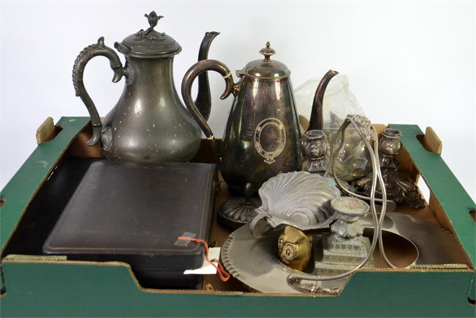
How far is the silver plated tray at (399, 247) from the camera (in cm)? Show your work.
Edge pixels: (222, 262), (457, 242)
True size ~ 34.1 cm
Size in the image = sqrt((457 - 222)**2 + (262 - 242)**2) = 236 px
Focal length ~ 640 px
Distance from the camera = focal length * true size / size in the image = 640 * 34.1 / 236 = 92.5 cm
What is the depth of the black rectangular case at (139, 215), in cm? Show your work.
Edge pixels: (44, 241), (208, 240)
True size ~ 22.3 cm
Size in the image = sqrt((208 - 44)**2 + (241 - 240)**2) = 164 px
Distance from the camera = focal length * true size / size in the image = 640 * 22.3 / 164 = 87.0 cm
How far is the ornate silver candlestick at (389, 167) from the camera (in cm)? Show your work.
Edge pixels: (397, 128), (397, 204)
True size ~ 12.8 cm
Size in the image = 204 - 128 = 76 px
Distance from the camera = focal length * true size / size in the image = 640 * 12.8 / 76 = 107.8 cm
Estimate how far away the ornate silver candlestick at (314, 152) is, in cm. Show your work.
Edge pixels: (316, 129), (316, 173)
True size ~ 7.0 cm
Size in the image = 173 - 129 = 44 px
Distance from the camera = focal length * true size / size in the image = 640 * 7.0 / 44 = 101.8 cm
